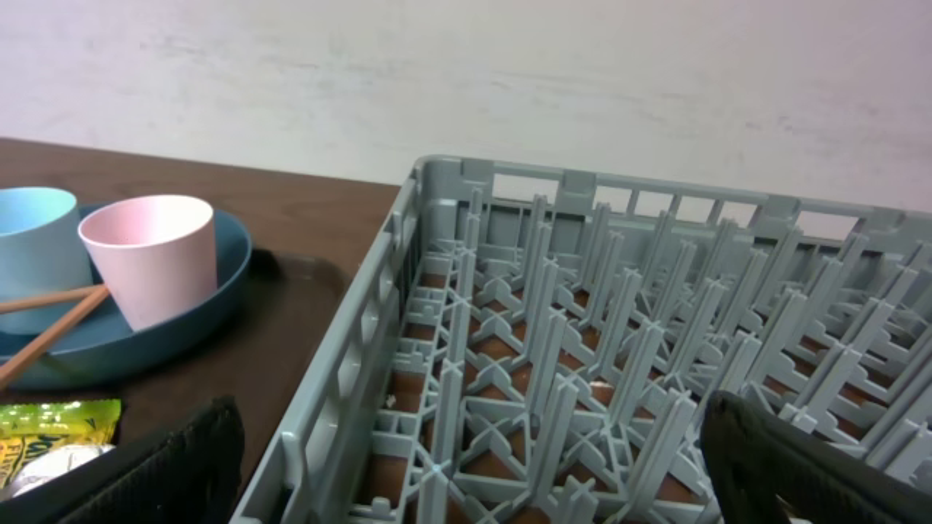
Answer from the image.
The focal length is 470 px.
gap fingertips the yellow-green snack wrapper	11 inches.
gap fingertips the light-blue cup	13 inches.
